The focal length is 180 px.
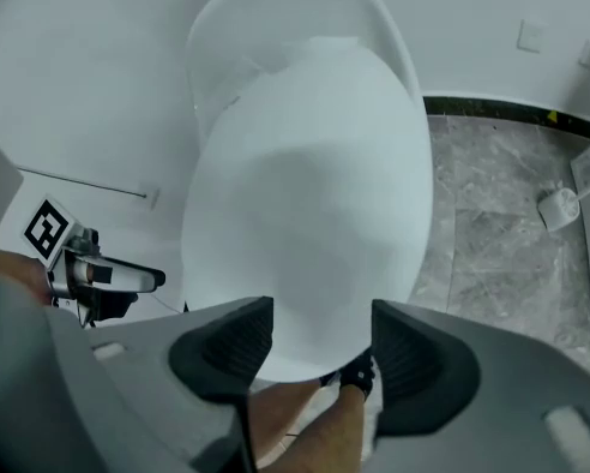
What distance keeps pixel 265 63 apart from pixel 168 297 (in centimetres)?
97.2

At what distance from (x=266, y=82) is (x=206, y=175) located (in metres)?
0.191

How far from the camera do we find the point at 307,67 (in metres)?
0.211

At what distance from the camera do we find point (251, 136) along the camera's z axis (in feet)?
0.798

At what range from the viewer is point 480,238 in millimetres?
376

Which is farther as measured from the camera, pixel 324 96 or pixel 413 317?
pixel 324 96

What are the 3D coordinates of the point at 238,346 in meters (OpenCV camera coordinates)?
(-0.026, 0.048, 0.075)

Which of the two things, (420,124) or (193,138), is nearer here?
(420,124)

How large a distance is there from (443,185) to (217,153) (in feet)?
2.096

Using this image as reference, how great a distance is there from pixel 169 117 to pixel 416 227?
97.4 centimetres

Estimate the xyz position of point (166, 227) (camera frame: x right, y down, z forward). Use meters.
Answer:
(-0.578, -0.026, 0.743)

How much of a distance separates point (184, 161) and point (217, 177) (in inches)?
26.22

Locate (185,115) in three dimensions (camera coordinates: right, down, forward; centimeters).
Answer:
(-53.2, -53.7, 68.1)

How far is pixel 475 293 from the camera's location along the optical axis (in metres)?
0.360

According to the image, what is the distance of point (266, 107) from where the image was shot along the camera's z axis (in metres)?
0.234

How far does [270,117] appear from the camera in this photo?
0.229m

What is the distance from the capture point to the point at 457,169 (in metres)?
0.436

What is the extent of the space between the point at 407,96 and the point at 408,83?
0.024 metres

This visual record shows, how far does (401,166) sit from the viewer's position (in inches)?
5.73

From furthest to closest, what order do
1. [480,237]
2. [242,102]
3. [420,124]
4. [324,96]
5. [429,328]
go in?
[480,237]
[242,102]
[324,96]
[420,124]
[429,328]

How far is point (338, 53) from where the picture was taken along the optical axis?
0.188 meters

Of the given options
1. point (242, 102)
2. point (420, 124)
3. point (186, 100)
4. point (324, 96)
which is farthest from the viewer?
point (186, 100)

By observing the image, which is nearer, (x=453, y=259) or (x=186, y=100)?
(x=453, y=259)
